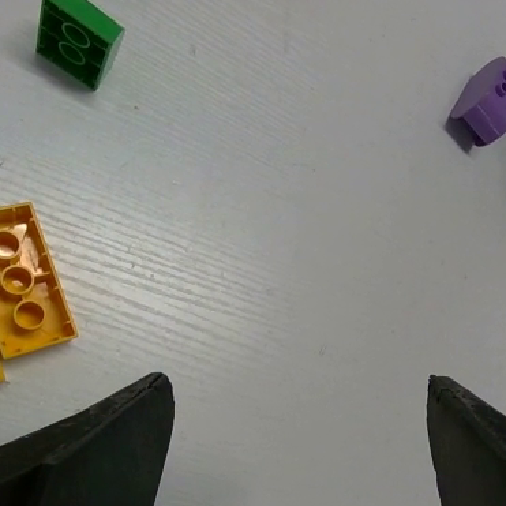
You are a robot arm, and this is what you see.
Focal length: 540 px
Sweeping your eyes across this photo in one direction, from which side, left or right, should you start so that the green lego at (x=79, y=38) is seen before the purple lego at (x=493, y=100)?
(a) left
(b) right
a
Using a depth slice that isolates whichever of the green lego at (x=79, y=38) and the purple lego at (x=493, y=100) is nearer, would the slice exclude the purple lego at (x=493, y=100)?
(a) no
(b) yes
b
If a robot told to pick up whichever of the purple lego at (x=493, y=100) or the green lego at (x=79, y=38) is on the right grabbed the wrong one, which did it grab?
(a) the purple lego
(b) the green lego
b
